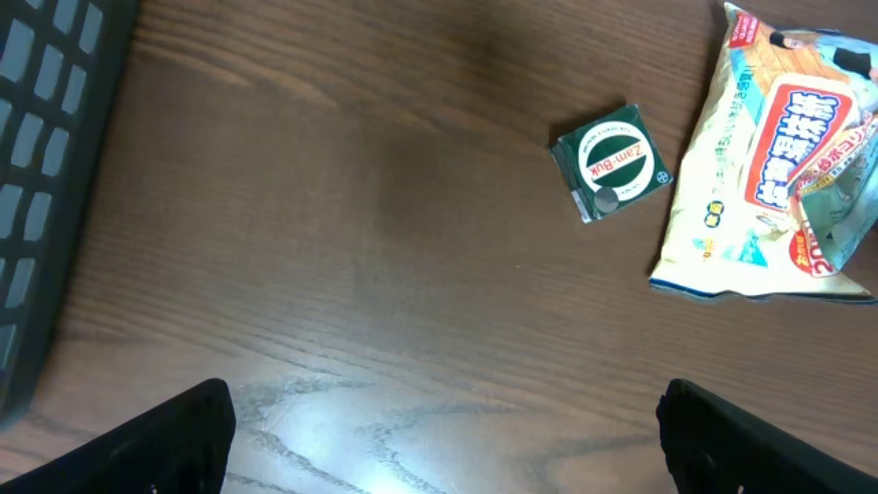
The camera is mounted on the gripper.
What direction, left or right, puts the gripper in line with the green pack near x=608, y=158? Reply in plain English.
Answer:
Aligning the TCP with the green pack near x=608, y=158 requires a shift to the right.
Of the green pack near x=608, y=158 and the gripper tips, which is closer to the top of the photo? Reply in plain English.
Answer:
The green pack near x=608, y=158 is nearer the top of the photo than the gripper tips.
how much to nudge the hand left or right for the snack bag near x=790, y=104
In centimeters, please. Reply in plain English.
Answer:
The side-to-side move that centers the gripper on the snack bag near x=790, y=104 is 22.8 cm to the right.
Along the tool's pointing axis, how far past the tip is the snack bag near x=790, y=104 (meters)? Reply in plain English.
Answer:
Only counting the approach direction, the snack bag near x=790, y=104 is forward of the fingertip plane by 0.229 m.
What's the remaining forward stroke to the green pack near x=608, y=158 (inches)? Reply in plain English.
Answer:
Counting only the direction the gripper points, the green pack near x=608, y=158 is ahead of the jaw tips by 9.1 in.
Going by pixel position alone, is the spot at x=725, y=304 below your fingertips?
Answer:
No.
